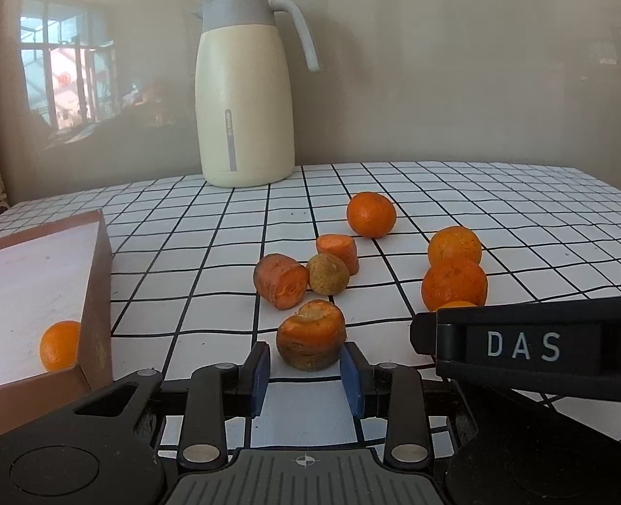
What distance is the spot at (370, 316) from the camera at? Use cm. about 20.7 cm
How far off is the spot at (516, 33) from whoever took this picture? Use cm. about 49.0 cm
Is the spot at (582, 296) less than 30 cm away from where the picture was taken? yes
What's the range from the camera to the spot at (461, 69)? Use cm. about 52.3 cm
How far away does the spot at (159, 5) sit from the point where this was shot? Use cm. about 44.6 cm
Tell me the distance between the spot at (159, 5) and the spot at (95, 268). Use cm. about 50.6 cm
